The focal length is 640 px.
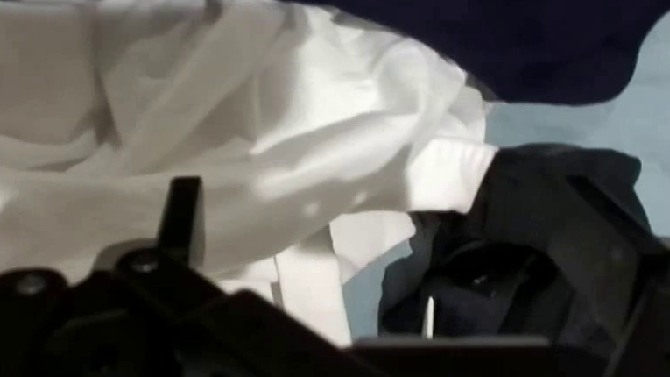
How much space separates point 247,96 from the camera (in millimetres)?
230

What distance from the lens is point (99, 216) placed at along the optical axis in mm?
203

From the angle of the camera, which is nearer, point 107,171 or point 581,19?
point 107,171

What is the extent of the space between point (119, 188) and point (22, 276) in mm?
104

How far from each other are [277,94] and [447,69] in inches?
3.37

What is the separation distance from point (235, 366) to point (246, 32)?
0.15 meters

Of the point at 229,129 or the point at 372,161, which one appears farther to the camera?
the point at 372,161

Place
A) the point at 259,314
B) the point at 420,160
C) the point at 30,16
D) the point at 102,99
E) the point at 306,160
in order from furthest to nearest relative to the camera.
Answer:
the point at 420,160 → the point at 306,160 → the point at 102,99 → the point at 30,16 → the point at 259,314

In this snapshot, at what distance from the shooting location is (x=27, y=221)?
0.20 meters

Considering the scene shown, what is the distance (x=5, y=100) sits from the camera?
20.4 centimetres

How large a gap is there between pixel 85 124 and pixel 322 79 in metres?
0.09

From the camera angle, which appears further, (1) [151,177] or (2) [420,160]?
(2) [420,160]

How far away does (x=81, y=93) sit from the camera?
0.21 meters

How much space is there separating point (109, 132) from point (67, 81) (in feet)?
0.07

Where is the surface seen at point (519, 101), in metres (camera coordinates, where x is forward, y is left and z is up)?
(0.355, -0.098, 0.047)

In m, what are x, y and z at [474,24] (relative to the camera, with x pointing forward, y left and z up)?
(0.282, -0.060, 0.071)

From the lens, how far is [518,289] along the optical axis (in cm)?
33.7

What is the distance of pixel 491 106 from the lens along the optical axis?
0.39 meters

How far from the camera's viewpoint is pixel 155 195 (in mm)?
208

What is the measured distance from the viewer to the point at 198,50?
8.17 inches

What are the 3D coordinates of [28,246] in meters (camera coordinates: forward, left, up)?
(0.199, 0.098, -0.019)

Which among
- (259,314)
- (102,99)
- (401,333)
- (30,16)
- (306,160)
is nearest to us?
(259,314)

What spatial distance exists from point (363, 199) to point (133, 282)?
175mm
